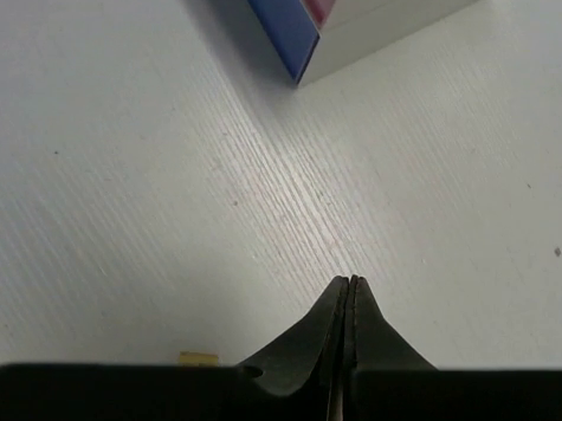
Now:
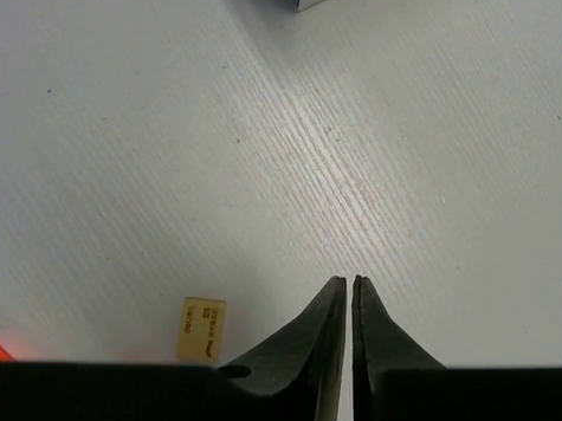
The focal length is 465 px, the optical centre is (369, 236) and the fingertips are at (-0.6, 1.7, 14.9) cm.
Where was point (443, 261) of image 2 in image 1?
[422, 317]
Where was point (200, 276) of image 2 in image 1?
[195, 332]
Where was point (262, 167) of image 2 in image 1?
[257, 228]
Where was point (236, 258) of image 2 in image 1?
[229, 314]
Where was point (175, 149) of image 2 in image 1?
[176, 210]
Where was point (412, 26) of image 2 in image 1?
[399, 101]
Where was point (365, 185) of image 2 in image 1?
[352, 246]
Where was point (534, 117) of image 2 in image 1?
[506, 185]
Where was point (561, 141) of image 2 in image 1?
[530, 207]
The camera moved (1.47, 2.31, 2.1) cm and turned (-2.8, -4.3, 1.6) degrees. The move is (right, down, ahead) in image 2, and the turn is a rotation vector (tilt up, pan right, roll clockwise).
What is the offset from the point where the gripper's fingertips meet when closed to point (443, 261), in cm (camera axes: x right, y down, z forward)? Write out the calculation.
Same point in image 1: (422, 317)
Lens distortion: small
Corrected for the turn = (422, 317) rotated by (2.8, 4.3, -1.6) degrees = (459, 293)
Disparity in y = 293 - 261 = 32 px
Pixels from centre = 293 - 236 = 57 px
Depth = (focal length * move down - pixels from centre * move ahead) / disparity = (465 * 2.31 - 57 * 2.1) / 32 = (1074.15 - 119.7) / 32 = 954.45 / 32 = 29.8 cm
Right of the camera = (x - centre x) * depth / focal length = (443 - 369) * 29.8 / 465 = 4.7 cm
Down from the camera = (y - centre y) * depth / focal length = (261 - 236) * 29.8 / 465 = 1.6 cm
From the fingertips = (right, down, depth) - fingertips = (4.7, 1.6, 29.8) - (-0.6, 1.7, 14.9) = (5.3, -0.1, 14.9) cm
If I closed now, would that point be between the fingertips? no
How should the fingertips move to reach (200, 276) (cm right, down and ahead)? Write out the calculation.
Same point in image 1: (195, 332)
Lens distortion: small
Corrected for the turn = (195, 332) rotated by (2.8, 4.3, -1.6) degrees = (237, 311)
Disparity in x = 237 - 200 = 37 px
Pixels from centre = 237 - 369 = -132 px
Depth = (focal length * move right - pixels from centre * move ahead) / disparity = (465 * 1.47 - (-132) * 2.1) / 37 = (683.55 - (-277.2)) / 37 = 960.75 / 37 = 26.0 cm
Right of the camera = (x - centre x) * depth / focal length = (200 - 369) * 26.0 / 465 = -9.4 cm
Down from the camera = (y - centre y) * depth / focal length = (276 - 236) * 26.0 / 465 = 2.2 cm
From the fingertips = (right, down, depth) - fingertips = (-9.4, 2.2, 26.0) - (-0.6, 1.7, 14.9) = (-8.8, 0.5, 11.1) cm
If I closed now, would that point be between the fingertips? no
